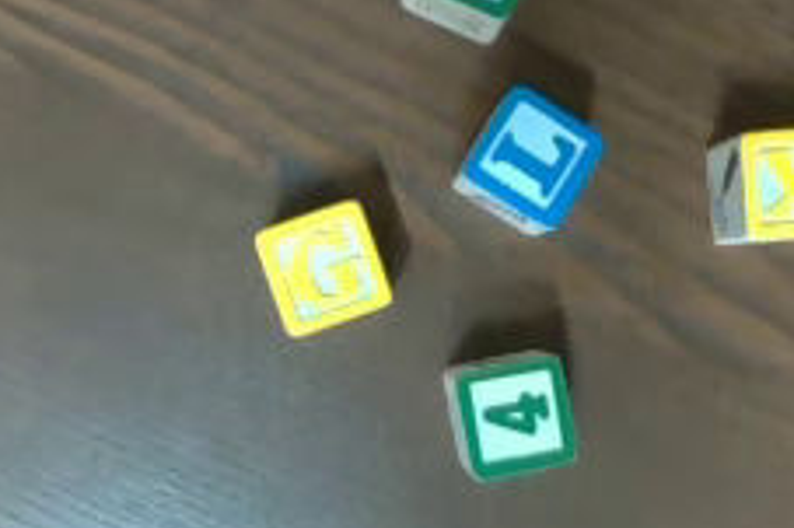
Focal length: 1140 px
the yellow cube @ (320, 267) how wide
Answer:
approximately 3 cm
For a 2 cm opening, is the green cube @ (508, 400) narrow enough?
Answer:
no
Planning a pinch grasp on the blue cube @ (540, 152): how wide is it?
Answer:
approximately 3 cm
What depth does the camera see the green cube @ (508, 400) at?
Answer:
approximately 31 cm
